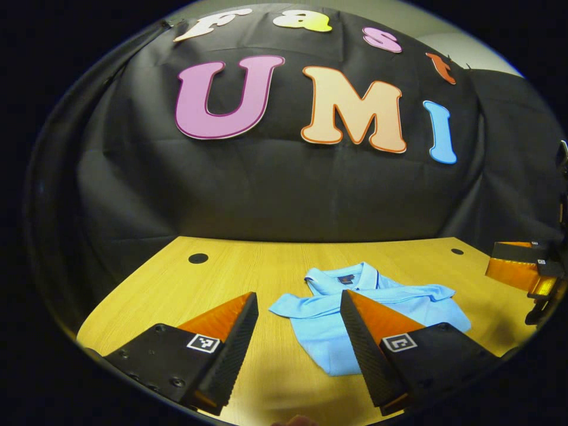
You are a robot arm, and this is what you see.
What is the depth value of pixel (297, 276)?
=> 14.9 in.
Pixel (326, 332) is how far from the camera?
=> 8.7 in.
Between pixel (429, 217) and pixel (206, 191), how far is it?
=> 28.9 in.
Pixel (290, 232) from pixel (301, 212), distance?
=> 3.0 in.
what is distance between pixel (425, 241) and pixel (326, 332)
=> 21.3 in.
